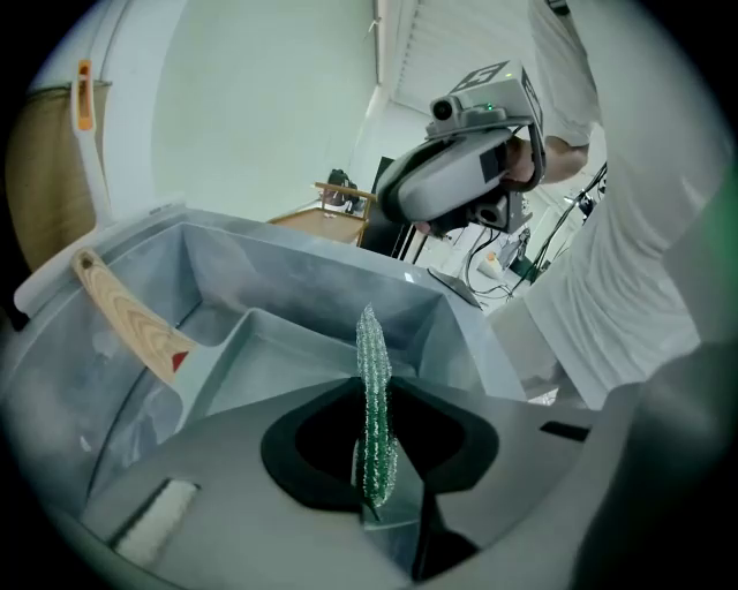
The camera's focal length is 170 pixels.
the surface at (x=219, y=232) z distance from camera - 6 in
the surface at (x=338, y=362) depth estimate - 8 in
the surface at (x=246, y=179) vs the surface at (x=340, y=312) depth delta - 16 in
